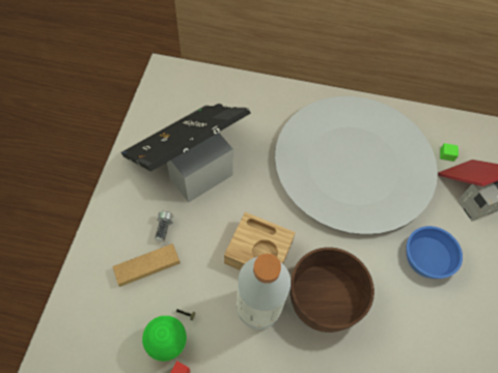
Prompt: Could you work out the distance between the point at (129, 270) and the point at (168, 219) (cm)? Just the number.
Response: 9.2

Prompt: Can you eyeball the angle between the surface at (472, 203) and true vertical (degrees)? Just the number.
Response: 0

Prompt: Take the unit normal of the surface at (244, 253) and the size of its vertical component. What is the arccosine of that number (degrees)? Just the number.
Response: 0

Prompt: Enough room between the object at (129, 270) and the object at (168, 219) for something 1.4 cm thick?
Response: no

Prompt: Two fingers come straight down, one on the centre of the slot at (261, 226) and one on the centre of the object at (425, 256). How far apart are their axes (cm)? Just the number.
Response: 24.7

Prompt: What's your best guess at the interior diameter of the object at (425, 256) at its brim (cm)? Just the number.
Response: 7.1

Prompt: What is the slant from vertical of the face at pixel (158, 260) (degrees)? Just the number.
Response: 90

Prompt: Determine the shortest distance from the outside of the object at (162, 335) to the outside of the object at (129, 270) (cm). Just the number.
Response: 7.0

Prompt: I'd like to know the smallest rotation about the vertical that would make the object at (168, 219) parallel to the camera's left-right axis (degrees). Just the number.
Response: 81

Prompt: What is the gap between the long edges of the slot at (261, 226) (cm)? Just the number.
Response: 1.2

